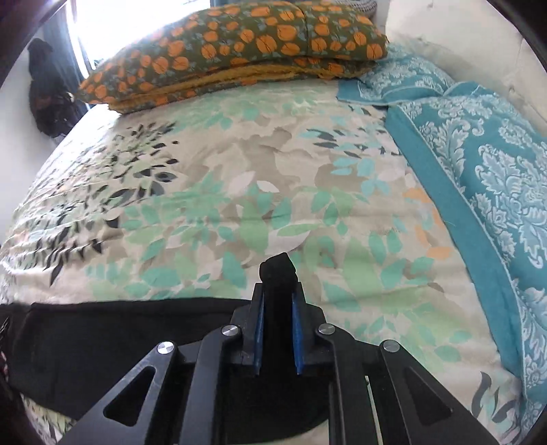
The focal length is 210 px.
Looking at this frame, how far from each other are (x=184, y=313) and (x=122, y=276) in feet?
0.36

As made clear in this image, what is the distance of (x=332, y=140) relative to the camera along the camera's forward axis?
30.0 centimetres

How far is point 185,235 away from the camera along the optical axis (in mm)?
228

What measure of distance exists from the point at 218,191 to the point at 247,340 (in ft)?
0.72

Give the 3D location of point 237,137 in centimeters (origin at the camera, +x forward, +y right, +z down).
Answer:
(32.7, -6.7, -16.6)

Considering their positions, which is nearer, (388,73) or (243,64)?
(388,73)

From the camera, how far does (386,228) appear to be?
0.21m

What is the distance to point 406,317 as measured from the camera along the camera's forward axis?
6.11 inches

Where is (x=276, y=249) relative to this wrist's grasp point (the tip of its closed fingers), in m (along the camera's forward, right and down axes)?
(0.078, -0.001, -0.023)

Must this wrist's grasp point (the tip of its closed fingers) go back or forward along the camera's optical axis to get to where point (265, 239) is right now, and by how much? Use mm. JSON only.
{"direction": "forward", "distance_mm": 85}

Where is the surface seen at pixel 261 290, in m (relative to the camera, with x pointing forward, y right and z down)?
(0.112, -0.008, 0.030)

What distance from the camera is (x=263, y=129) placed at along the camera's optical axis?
33.1 centimetres

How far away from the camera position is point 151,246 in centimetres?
22.5

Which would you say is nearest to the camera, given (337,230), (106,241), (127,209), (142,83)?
(337,230)

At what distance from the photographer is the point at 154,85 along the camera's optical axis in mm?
425

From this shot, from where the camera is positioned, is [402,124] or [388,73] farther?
[388,73]

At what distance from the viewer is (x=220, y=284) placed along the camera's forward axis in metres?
0.19

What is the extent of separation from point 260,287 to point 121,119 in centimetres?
79.3

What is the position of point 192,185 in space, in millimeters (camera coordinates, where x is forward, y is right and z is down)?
(274, -119, -71)

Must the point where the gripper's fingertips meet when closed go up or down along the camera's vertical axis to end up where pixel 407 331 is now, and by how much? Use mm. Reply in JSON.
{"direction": "down", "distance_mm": 49}

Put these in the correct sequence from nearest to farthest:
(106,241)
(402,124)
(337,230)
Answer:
(337,230) → (106,241) → (402,124)

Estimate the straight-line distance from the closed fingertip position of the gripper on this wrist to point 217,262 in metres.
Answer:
0.10

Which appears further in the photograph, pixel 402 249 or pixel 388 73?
pixel 388 73

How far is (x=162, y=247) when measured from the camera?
223 mm

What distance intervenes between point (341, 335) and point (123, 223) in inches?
12.39

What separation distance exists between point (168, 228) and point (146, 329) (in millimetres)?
125

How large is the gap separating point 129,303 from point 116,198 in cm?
21.3
